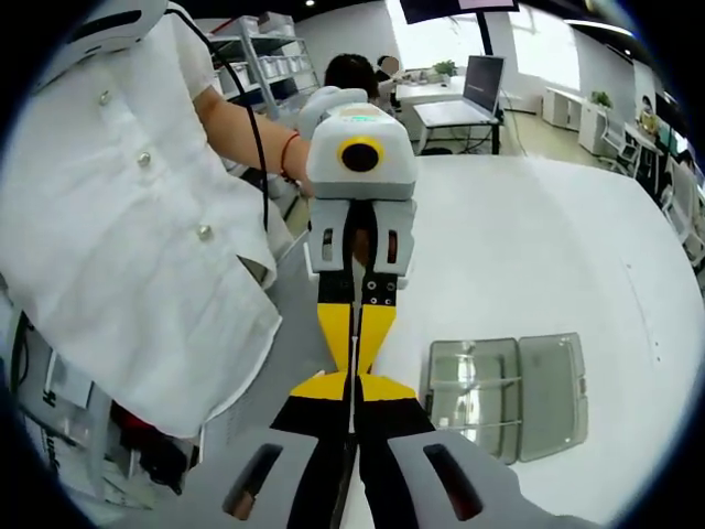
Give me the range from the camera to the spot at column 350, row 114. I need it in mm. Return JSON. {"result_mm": 125}
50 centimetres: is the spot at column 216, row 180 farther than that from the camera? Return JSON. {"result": false}
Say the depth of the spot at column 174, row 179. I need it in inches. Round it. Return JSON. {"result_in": 6}
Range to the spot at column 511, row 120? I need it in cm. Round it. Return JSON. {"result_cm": 275}
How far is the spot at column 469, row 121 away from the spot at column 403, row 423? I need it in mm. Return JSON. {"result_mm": 839}
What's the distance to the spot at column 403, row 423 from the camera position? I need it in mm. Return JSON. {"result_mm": 65}
